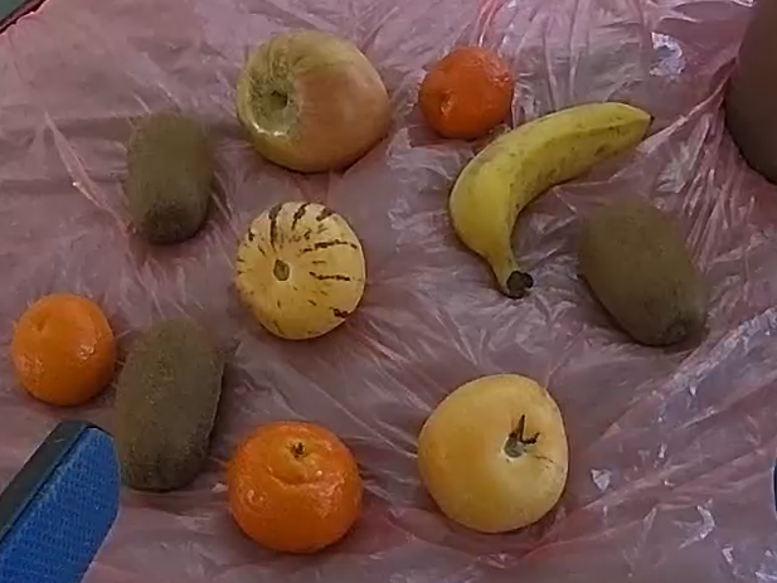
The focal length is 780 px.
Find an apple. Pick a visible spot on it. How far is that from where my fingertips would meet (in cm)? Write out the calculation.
Where the fingertips would meet: at (438, 405), depth ≈ 13.1 cm
Apple: at (489, 446), depth ≈ 24.0 cm
Ahead = object depth - fingertip depth = 24.0 - 13.1 = 10.9 cm
Right of the fingertips ≈ 1.6 cm
Down from the fingertips ≈ 4.3 cm
Total distance = √(ahead² + right² + down²) = √(10.9² + 1.6² + 4.3²) = 11.8 cm
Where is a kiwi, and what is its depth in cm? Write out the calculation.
Position in the image: (636, 265)
Edge pixels: (596, 295), (689, 254)
Apparent size = √((689 - 596)² + (295 - 254)²) = 102 px
Physical size ≈ 4.2 cm
Distance from the camera = focal length · physical size / apparent size = 780 · 4.2 / 102 = 32.1 cm
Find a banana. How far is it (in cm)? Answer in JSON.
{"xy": [559, 145], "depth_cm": 35.5}
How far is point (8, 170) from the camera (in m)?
0.36
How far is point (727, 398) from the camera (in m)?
0.27
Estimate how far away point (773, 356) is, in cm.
27.7
